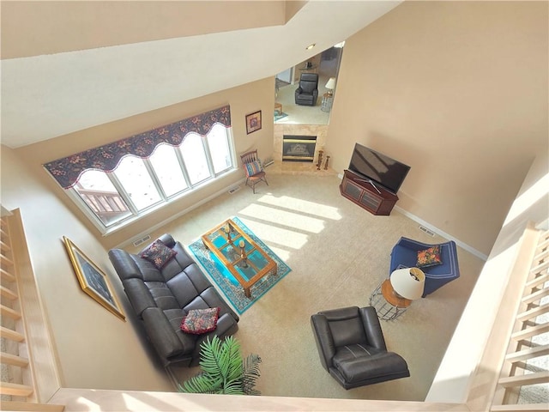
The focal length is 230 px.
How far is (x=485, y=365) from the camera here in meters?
1.27

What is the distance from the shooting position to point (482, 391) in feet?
3.87

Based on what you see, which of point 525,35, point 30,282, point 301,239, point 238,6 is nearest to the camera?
point 30,282

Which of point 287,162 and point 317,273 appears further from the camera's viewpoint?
point 287,162

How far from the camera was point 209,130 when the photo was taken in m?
4.33

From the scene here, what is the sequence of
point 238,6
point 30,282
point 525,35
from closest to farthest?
point 30,282
point 238,6
point 525,35

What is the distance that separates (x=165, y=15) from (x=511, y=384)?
116 inches

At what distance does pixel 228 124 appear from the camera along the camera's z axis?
459 cm

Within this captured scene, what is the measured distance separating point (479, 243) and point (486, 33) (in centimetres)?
328

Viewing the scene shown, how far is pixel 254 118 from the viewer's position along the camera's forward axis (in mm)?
4980

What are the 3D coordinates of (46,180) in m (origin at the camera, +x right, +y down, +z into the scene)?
(-2.99, -0.33, 3.01)

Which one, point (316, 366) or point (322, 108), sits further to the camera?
point (322, 108)

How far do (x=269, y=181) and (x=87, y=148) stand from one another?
3574 mm

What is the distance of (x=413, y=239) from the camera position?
15.0 feet

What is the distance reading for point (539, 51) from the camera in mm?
2723

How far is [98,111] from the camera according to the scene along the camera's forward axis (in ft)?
8.66

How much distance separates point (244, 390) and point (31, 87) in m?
3.17

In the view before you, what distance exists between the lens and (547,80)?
2773mm

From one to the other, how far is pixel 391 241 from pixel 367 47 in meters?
3.58

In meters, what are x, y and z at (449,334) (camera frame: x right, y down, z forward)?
(2.62, 1.92, 3.44)

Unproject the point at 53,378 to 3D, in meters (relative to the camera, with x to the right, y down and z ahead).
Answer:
(-1.16, 0.91, 1.21)

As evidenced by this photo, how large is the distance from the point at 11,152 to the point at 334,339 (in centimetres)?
437

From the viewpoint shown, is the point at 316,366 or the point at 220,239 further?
the point at 220,239
